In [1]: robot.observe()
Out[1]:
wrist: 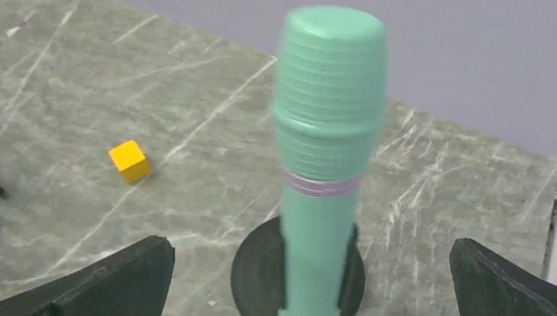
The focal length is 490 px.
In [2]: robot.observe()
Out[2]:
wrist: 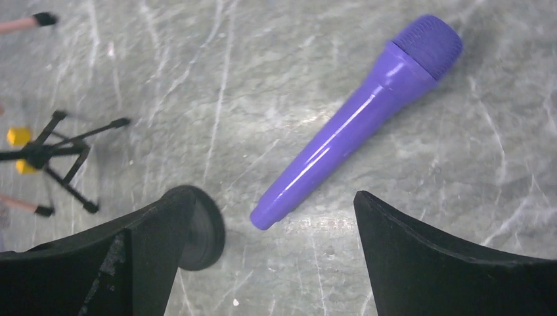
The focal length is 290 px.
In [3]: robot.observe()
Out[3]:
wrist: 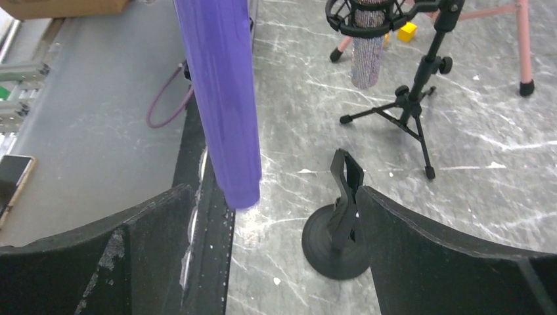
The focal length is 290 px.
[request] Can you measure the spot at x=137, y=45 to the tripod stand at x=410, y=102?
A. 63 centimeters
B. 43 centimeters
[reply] A. 63 centimeters
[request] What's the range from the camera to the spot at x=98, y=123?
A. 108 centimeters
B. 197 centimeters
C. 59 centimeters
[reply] C. 59 centimeters
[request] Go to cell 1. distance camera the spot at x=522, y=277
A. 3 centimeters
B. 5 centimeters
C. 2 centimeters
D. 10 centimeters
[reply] D. 10 centimeters
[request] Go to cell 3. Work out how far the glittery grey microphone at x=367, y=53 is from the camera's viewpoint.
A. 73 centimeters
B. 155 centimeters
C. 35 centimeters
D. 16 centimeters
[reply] C. 35 centimeters
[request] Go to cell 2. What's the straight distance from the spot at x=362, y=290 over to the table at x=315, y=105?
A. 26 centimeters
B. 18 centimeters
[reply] B. 18 centimeters
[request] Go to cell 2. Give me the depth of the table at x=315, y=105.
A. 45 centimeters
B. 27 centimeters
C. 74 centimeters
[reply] B. 27 centimeters
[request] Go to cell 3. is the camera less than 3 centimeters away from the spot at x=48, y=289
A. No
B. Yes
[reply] A. No
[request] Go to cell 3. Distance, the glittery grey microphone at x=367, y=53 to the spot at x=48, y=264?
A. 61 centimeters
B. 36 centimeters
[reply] B. 36 centimeters
